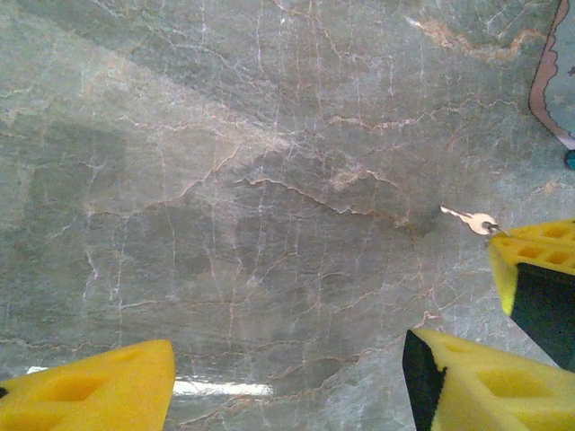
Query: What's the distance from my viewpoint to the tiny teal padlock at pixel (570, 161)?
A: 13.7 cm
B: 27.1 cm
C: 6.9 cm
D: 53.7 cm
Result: B
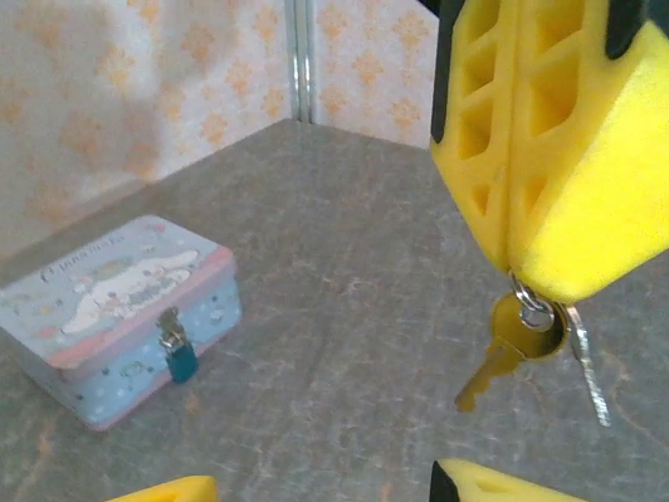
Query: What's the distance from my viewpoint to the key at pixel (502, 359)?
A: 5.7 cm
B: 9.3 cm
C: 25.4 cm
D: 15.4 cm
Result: B
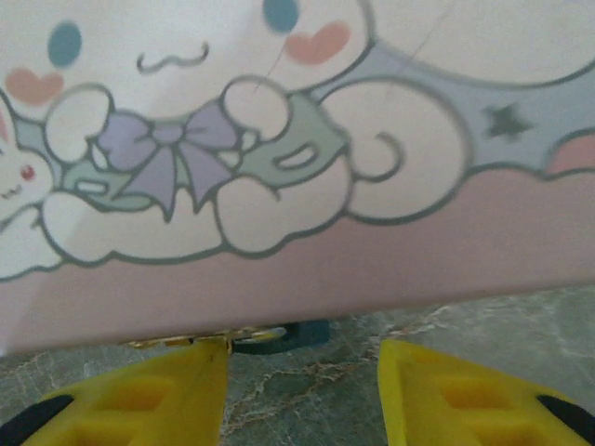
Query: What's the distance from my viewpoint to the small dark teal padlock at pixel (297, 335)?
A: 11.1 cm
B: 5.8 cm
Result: A
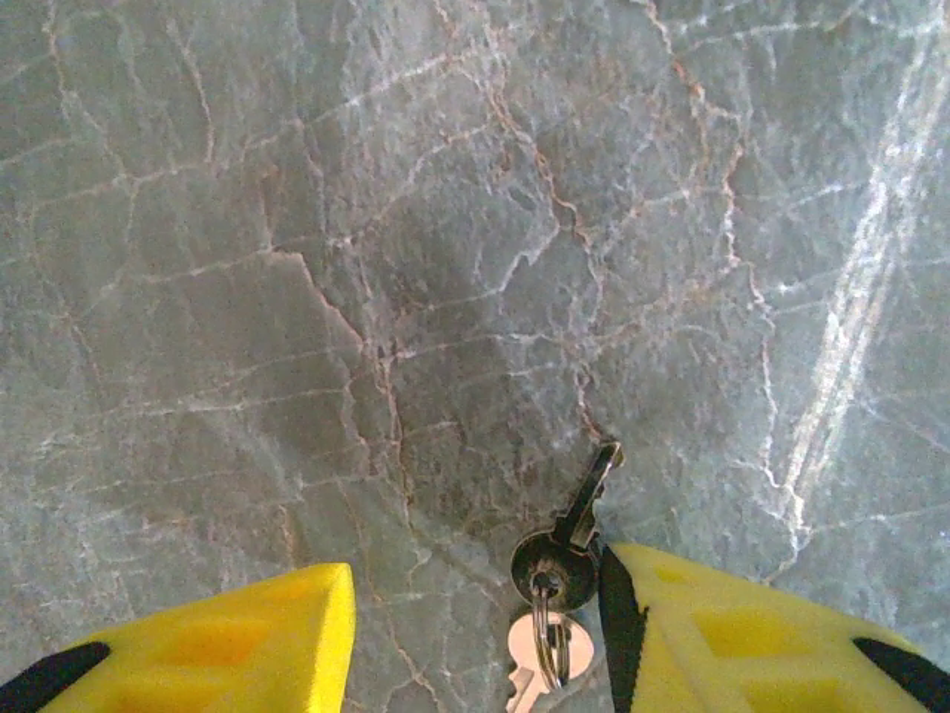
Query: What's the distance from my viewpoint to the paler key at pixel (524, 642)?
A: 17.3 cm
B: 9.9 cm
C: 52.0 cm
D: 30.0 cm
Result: B
